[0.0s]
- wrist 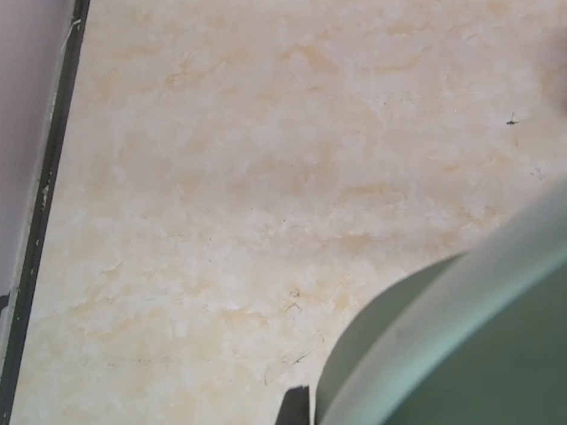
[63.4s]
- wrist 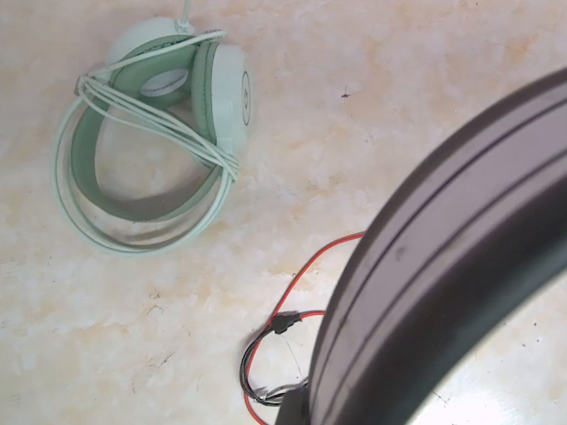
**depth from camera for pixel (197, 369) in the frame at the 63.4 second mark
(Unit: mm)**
~414 mm

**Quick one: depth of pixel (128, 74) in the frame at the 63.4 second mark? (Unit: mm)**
~372 mm

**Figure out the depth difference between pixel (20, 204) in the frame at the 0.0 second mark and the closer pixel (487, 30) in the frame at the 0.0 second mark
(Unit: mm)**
~82 mm

